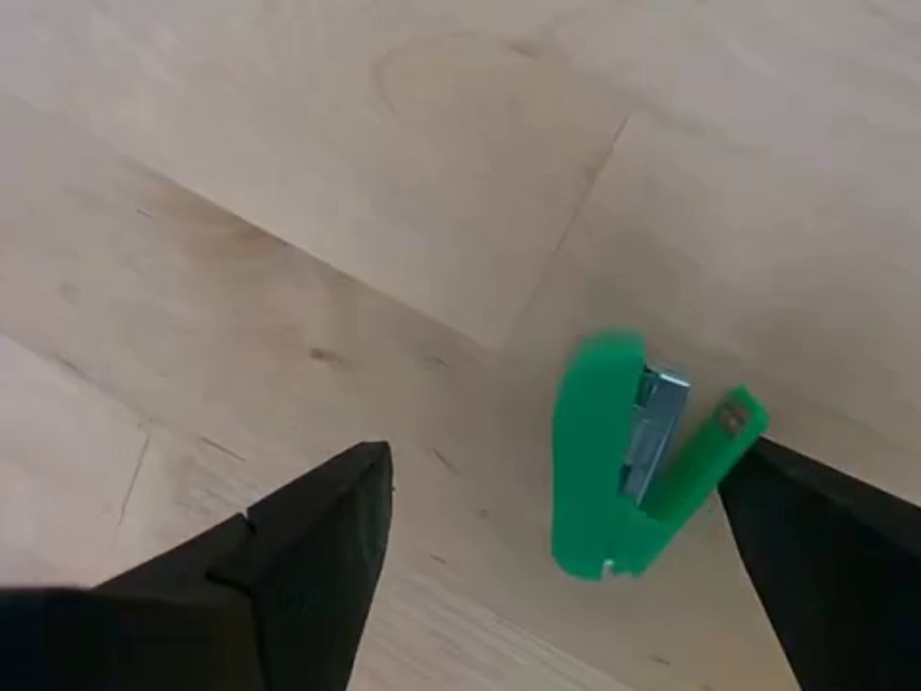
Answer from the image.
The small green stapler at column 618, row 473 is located 1.1cm from the end effector's fingertips.
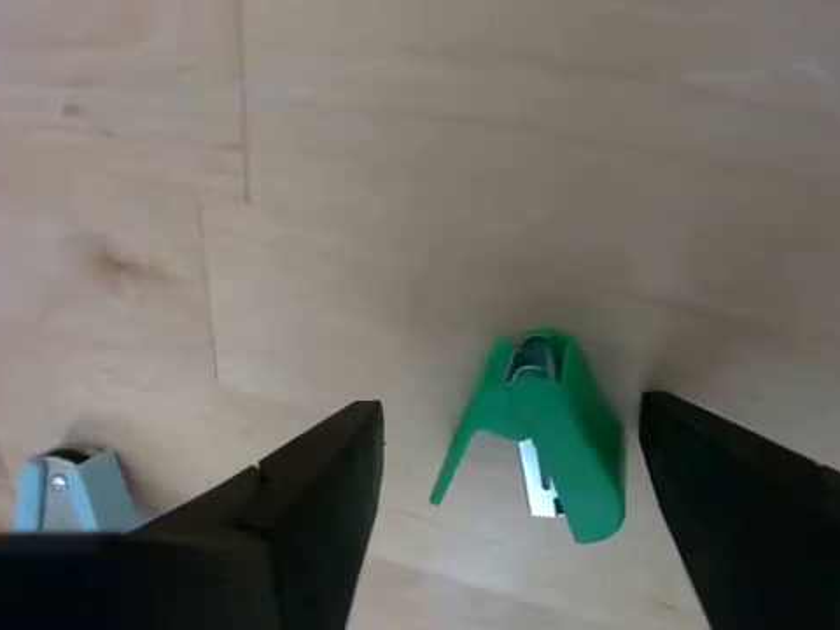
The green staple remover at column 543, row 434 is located 1.4cm from the end effector's fingertips.
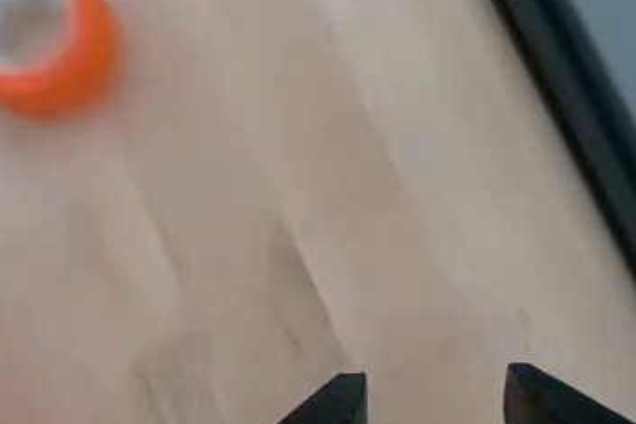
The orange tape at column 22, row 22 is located 21.9cm from the end effector's fingertips.
